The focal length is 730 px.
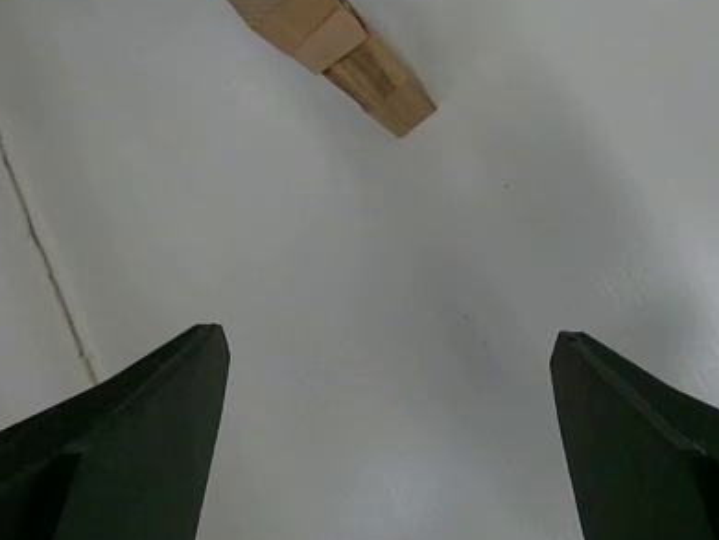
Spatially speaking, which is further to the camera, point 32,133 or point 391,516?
point 32,133

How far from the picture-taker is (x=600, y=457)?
115 millimetres

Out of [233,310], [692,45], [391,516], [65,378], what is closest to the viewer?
[692,45]

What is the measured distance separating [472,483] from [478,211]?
15.6 centimetres

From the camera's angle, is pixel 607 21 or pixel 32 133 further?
pixel 32 133

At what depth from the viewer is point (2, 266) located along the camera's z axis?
54.6 cm

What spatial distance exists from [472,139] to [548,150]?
0.148 feet

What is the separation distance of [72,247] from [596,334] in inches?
14.33

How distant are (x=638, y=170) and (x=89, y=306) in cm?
37.4

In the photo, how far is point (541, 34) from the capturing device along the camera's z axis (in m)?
0.414

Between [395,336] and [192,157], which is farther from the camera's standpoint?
[192,157]

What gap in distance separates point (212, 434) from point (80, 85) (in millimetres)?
464

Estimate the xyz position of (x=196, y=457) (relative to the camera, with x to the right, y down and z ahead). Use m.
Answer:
(-0.029, 0.033, 0.132)

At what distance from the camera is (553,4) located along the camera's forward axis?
412mm

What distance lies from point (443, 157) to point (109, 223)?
0.244 meters

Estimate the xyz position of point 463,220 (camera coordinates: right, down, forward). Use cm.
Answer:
(6.1, -2.9, 42.3)

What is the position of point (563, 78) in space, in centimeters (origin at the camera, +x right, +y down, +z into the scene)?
(11.7, -11.0, 40.7)

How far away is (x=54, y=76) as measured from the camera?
0.546 meters

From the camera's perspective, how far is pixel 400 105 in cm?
40.3

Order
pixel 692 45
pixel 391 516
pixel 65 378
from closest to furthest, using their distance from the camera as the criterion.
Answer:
pixel 692 45 < pixel 391 516 < pixel 65 378

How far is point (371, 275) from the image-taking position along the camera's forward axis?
1.450 ft

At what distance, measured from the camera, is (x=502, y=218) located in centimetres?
41.5

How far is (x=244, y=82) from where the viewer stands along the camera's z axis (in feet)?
1.594
